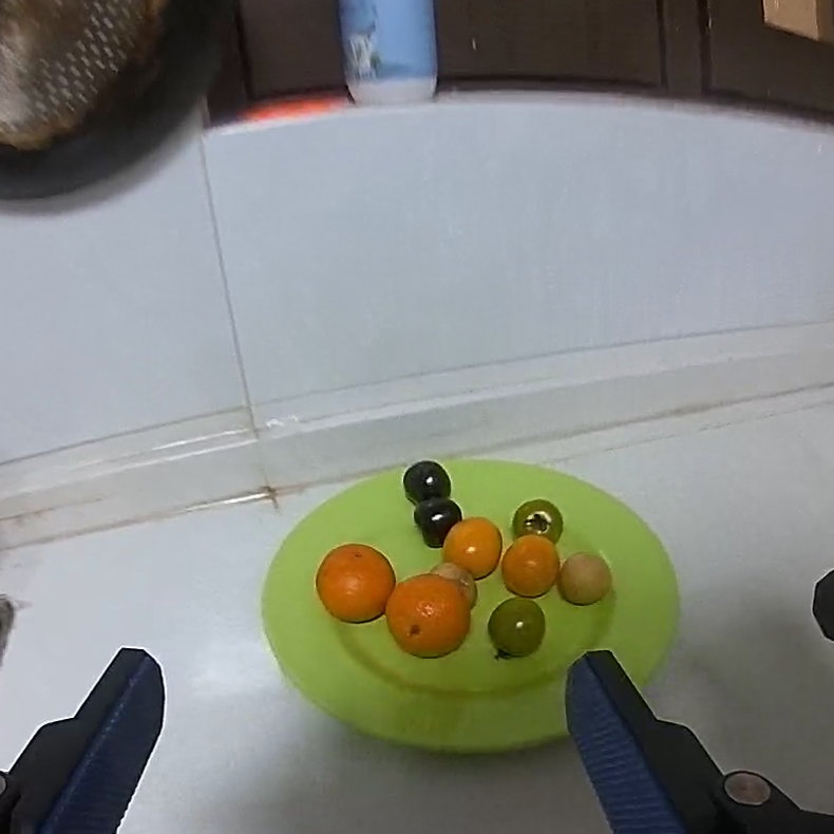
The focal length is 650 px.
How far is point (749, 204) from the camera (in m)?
0.411
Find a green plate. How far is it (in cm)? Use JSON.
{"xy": [468, 703], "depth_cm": 27.4}
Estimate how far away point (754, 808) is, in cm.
6.6
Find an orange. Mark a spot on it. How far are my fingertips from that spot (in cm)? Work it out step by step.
Where the fingertips would meet: at (362, 656), depth ≈ 13.1 cm
Orange: at (357, 580), depth ≈ 31.7 cm
Ahead = object depth - fingertip depth = 31.7 - 13.1 = 18.6 cm
Right of the fingertips ≈ -0.3 cm
Down from the fingertips ≈ 1.1 cm
Straight-line distance = √(ahead² + right² + down²) = √(18.6² + (-0.3)² + 1.1²) = 18.6 cm
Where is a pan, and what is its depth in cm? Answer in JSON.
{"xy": [52, 55], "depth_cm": 24.7}
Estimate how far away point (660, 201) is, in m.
0.400
